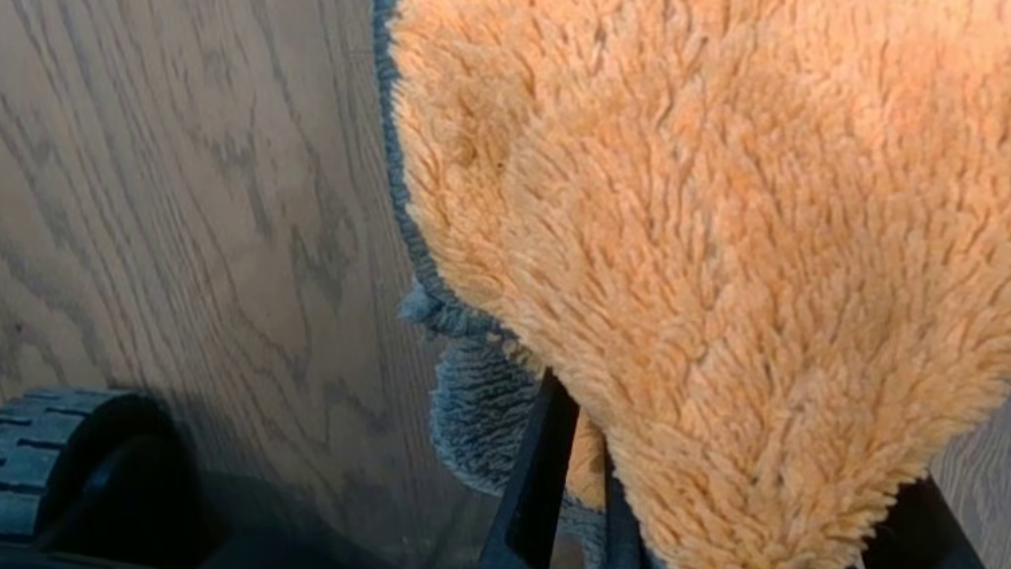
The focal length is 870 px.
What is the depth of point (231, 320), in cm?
50.0
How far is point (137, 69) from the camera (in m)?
0.442
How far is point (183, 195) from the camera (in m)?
0.469
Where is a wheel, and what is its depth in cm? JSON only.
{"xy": [55, 434], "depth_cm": 44.1}
